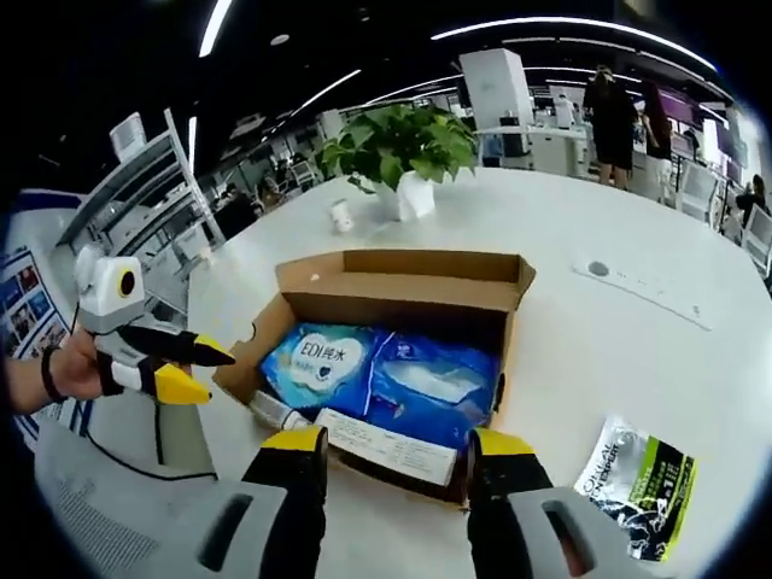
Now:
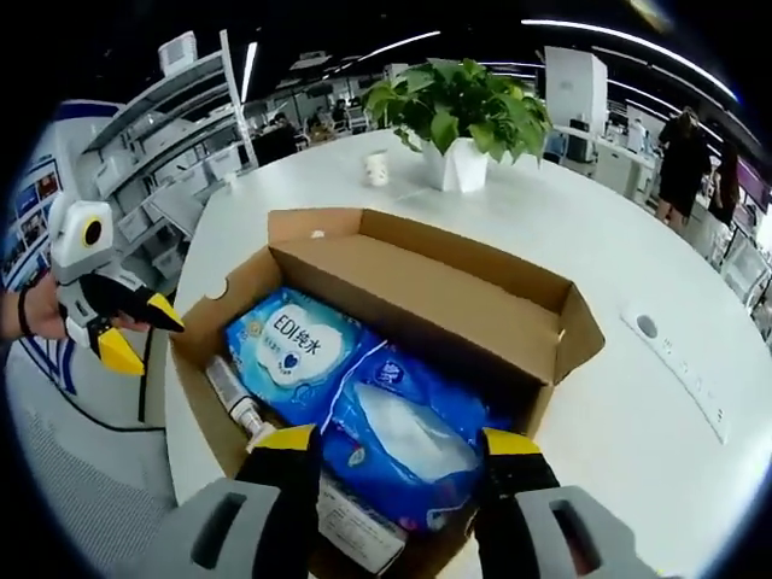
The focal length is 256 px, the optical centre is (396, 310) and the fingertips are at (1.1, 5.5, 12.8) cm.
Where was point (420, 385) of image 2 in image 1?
[427, 350]
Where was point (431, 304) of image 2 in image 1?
[418, 296]
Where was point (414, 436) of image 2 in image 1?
[434, 383]
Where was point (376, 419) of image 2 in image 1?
[405, 381]
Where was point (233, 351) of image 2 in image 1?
[271, 381]
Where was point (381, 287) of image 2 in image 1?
[379, 294]
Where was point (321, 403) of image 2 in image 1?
[358, 390]
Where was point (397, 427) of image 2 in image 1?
[421, 383]
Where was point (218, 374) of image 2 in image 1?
[262, 403]
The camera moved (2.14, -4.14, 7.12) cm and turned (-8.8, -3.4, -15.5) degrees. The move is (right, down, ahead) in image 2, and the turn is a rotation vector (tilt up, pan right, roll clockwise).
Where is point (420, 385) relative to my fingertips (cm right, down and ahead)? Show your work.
Match in image 1: (427, 350)
Lens distortion: small
Corrected for the turn = (427, 350) rotated by (8.8, 3.4, 15.5) degrees = (435, 320)
Shift in y = 320 - 385 = -65 px
Pixels from centre = 320 - 310 = 10 px
Depth = (focal length * move down - pixels from centre * move ahead) / shift = (256 * (-4.14) - 10 * 7.12) / (-65) = (-1059.84 - 71.2) / (-65) = -1131.04 / (-65) = 17.4 cm
Right of the camera: about 1.7 cm
Down from the camera: about 5.3 cm
Offset = (right, down, depth) - fingertips = (1.7, 5.3, 17.4) - (1.1, 5.5, 12.8) = (0.6, -0.2, 4.6) cm
If I closed now, would that point be between the fingertips? no
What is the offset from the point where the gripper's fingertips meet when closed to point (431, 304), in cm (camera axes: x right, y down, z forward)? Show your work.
Match in image 1: (418, 296)
Lens distortion: small
Corrected for the turn = (418, 296) rotated by (8.8, 3.4, 15.5) degrees = (442, 265)
Shift in y = 265 - 304 = -39 px
Pixels from centre = 265 - 310 = -45 px
Depth = (focal length * move down - pixels from centre * move ahead) / shift = (256 * (-4.14) - (-45) * 7.12) / (-39) = (-1059.84 - (-320.4)) / (-39) = -739.44 / (-39) = 19.0 cm
Right of the camera = (x - centre x) * depth / focal length = (431 - 396) * 19.0 / 256 = 2.6 cm
Down from the camera = (y - centre y) * depth / focal length = (304 - 310) * 19.0 / 256 = -0.4 cm
Offset = (right, down, depth) - fingertips = (2.6, -0.4, 19.0) - (1.1, 5.5, 12.8) = (1.5, -5.9, 6.2) cm
If I closed now, would that point be between the fingertips? no
